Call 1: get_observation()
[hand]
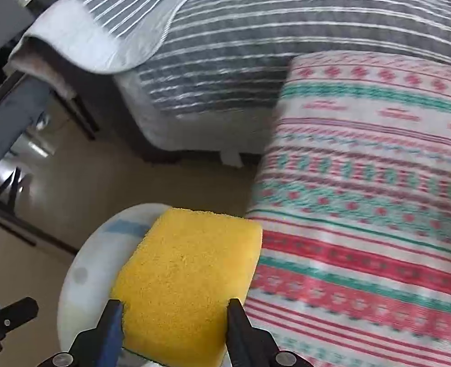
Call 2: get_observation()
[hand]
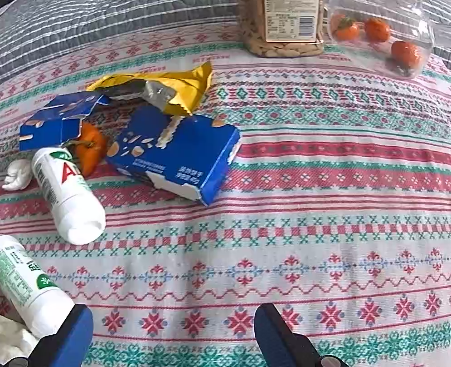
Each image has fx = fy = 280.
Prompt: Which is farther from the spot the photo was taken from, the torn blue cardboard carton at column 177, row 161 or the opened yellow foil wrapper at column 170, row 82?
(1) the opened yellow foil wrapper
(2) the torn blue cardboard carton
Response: 1

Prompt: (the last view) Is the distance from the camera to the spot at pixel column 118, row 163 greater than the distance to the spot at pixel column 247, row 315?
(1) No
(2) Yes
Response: 2

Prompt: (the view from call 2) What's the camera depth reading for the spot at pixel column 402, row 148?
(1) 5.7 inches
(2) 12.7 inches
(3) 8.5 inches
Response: 3

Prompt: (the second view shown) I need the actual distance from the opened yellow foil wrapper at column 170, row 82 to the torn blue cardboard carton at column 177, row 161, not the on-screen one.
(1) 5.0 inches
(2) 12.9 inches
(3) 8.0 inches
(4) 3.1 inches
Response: 4

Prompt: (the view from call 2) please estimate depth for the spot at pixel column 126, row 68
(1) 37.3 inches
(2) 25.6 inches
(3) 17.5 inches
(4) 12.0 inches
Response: 4

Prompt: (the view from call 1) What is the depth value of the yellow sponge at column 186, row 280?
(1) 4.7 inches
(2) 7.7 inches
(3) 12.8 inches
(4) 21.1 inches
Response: 1

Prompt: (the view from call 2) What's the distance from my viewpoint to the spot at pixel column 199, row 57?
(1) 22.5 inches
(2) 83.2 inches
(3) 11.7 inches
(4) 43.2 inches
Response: 3

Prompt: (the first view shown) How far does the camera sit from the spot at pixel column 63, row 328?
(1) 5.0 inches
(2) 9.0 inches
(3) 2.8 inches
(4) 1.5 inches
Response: 2

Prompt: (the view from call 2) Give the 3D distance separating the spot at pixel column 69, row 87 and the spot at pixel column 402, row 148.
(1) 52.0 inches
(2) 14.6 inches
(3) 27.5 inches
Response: 2

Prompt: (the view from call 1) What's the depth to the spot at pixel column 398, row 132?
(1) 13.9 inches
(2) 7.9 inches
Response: 2

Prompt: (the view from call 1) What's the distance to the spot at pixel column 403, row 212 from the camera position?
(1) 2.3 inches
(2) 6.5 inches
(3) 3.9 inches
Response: 2

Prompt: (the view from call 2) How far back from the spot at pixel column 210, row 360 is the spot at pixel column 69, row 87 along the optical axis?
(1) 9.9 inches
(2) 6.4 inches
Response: 2

